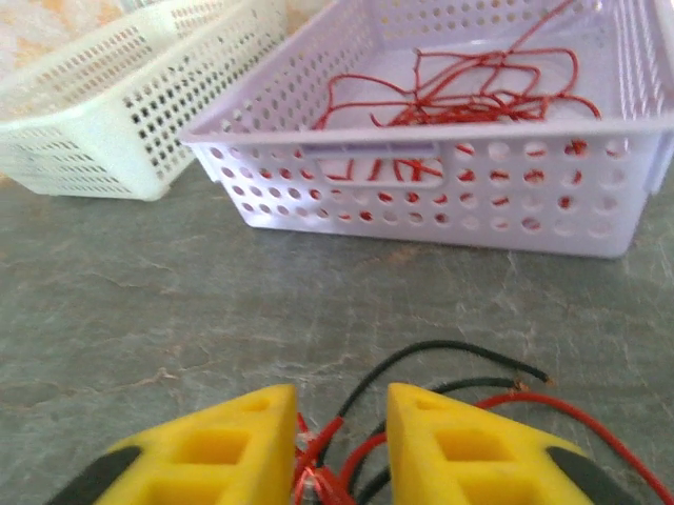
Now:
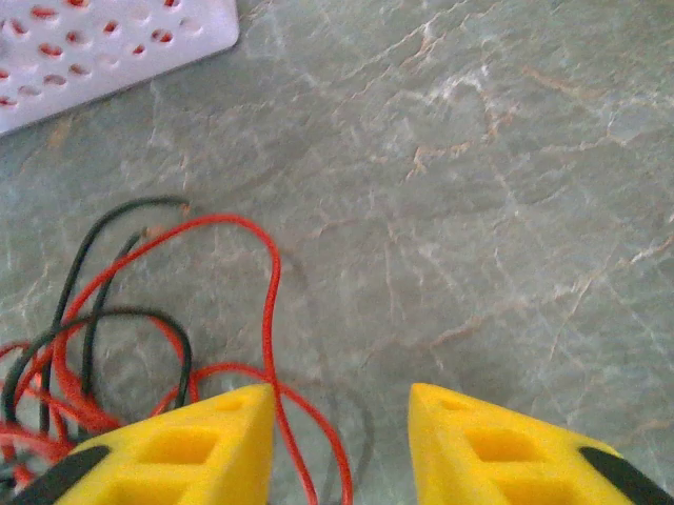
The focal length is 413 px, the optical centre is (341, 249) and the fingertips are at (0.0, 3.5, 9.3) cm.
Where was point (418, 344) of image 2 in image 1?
out of view
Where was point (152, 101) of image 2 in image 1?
[506, 267]
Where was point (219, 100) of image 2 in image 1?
[584, 296]
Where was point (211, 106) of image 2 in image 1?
[572, 297]
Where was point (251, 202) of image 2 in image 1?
[609, 409]
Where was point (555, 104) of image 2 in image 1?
out of view
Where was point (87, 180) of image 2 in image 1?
[416, 302]
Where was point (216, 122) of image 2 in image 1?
[576, 313]
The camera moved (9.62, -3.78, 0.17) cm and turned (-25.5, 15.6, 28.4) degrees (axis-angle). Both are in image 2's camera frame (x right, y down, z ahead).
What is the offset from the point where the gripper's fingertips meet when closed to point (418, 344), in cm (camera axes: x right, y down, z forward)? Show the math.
In image 1: out of view, so can't triangulate
Depth ≈ 15.0 cm
Right of the camera = (x - centre x) × depth / focal length = (418 - 341) × 15.0 / 413 = 2.8 cm
Down from the camera = (y - centre y) × depth / focal length = (344 - 249) × 15.0 / 413 = 3.5 cm
Offset = (right, down, depth) - fingertips = (2.8, 3.5, 15.0) - (0.0, 3.5, 9.3) = (2.8, 0.0, 5.7) cm
Would closing now pinch that exact spot? no
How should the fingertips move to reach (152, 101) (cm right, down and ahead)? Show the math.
In image 1: (506, 267)
Lens distortion: small
Without the rotation = (506, 267) rotated by (25.5, -15.6, -28.4) degrees = (341, 25)
Disparity in x = 341 - 152 = 189 px
Pixels from centre = 341 - 341 = 0 px
Depth = (focal length × move right - pixels from centre × move ahead) / disparity = (413 × 9.62 - 0 × 0.17) / 189 = (3973.06 - 0) / 189 = 3973.06 / 189 = 21.0 cm
Right of the camera = (x - centre x) × depth / focal length = (152 - 341) × 21.0 / 413 = -9.6 cm
Down from the camera = (y - centre y) × depth / focal length = (101 - 249) × 21.0 / 413 = -7.5 cm
Offset = (right, down, depth) - fingertips = (-9.6, -7.5, 21.0) - (0.0, 3.5, 9.3) = (-9.6, -11.0, 11.7) cm
Would closing now pinch that exact spot? no
